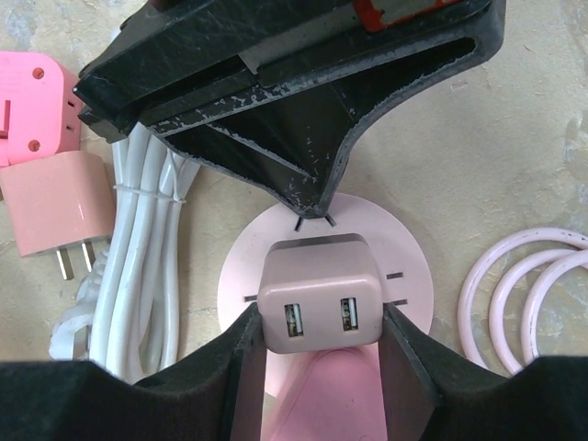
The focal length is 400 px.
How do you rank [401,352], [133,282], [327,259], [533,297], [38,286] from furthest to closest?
[38,286]
[533,297]
[133,282]
[327,259]
[401,352]

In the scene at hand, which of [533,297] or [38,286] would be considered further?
[38,286]

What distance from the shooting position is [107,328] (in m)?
0.173

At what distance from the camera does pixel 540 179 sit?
0.682 feet

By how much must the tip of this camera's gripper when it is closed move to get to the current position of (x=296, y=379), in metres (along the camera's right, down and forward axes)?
(-0.011, 0.035, 0.011)

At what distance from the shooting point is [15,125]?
20.6cm

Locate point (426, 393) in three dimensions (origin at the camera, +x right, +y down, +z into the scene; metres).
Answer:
(0.020, 0.027, 0.059)

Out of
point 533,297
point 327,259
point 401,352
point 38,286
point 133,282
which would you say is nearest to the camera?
point 401,352

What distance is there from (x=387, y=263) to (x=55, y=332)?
14.8cm

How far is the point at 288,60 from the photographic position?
87mm

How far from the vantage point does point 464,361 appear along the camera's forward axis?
0.235 feet

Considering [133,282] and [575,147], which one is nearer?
[133,282]

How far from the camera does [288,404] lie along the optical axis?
0.155 metres

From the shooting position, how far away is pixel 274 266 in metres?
0.139

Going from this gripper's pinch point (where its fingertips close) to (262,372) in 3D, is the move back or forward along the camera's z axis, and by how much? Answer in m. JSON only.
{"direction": "back", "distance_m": 0.051}

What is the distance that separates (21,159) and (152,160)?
0.235 feet

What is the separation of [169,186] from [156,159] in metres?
0.013

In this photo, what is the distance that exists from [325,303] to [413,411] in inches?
2.33

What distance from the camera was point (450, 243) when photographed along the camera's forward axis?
20.9 cm

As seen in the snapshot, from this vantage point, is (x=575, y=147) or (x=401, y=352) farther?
(x=575, y=147)

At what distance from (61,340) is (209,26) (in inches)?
6.32

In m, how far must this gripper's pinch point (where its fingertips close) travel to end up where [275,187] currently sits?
0.048

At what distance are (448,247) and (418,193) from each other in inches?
1.33

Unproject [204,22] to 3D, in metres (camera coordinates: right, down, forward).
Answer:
(-0.016, -0.037, 0.075)

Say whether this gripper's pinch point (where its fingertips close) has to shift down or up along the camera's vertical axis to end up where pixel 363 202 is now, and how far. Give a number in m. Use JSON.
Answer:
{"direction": "up", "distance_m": 0.036}

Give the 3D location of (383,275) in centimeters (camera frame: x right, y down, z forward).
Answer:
(4.1, 2.5, 17.7)

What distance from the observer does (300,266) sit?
0.445 ft
